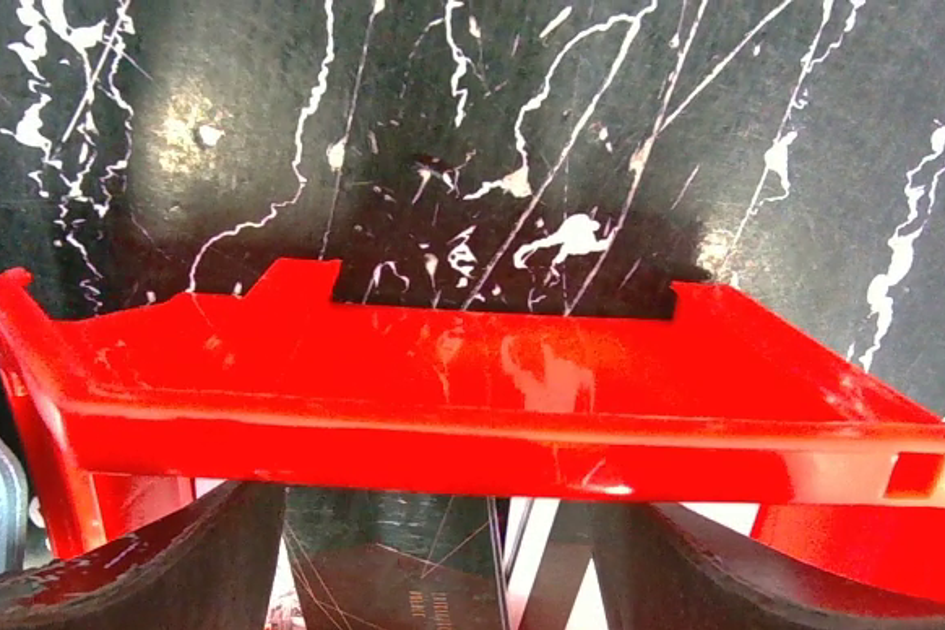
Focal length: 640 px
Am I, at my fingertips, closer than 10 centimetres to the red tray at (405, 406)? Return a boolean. true
